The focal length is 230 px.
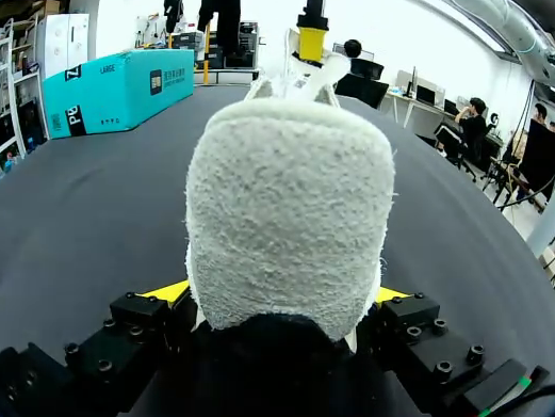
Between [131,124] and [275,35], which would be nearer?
[131,124]

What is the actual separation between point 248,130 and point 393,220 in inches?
8.04

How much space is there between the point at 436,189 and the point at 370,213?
311 mm

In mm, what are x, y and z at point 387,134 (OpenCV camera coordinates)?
(255, -168, 458)

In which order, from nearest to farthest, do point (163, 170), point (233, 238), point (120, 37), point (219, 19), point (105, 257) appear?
point (233, 238) < point (105, 257) < point (163, 170) < point (219, 19) < point (120, 37)

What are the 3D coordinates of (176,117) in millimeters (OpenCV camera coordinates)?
(-212, -187, 409)

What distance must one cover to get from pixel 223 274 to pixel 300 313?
0.078 feet

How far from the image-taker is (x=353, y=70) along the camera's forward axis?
1549 mm

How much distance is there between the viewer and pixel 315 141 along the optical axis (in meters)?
0.044

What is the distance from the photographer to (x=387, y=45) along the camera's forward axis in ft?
7.755

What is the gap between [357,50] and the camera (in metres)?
1.674

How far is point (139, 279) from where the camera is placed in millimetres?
126

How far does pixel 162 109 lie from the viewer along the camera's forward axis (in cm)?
45.9

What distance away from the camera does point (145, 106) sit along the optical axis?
0.377m

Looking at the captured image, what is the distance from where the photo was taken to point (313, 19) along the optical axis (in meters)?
0.132

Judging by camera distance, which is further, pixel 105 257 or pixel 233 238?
pixel 105 257

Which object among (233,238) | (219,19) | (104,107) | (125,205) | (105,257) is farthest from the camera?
(219,19)

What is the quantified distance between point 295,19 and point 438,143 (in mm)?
2792

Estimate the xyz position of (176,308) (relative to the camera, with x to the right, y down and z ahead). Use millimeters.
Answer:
(-38, 39, 74)

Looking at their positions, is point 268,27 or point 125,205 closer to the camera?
point 125,205

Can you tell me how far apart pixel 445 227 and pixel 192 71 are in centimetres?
76.1

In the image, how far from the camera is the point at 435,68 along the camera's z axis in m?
2.487

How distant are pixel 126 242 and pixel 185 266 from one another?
0.059m
